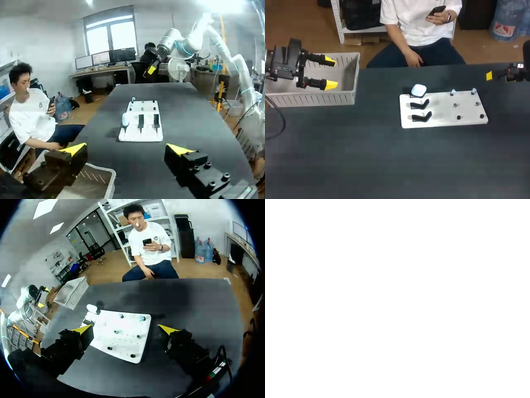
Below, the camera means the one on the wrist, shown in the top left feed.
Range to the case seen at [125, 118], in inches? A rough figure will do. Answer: 16 inches, roughly.
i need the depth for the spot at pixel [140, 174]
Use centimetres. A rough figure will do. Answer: Roughly 23 centimetres.
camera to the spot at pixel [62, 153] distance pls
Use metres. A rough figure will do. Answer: Around 0.06 metres.
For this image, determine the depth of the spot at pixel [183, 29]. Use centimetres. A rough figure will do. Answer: Maybe 229 centimetres.
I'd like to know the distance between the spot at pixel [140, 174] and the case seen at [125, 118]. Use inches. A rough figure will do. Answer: Estimated: 8 inches.
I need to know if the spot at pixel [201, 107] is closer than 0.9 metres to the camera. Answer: yes
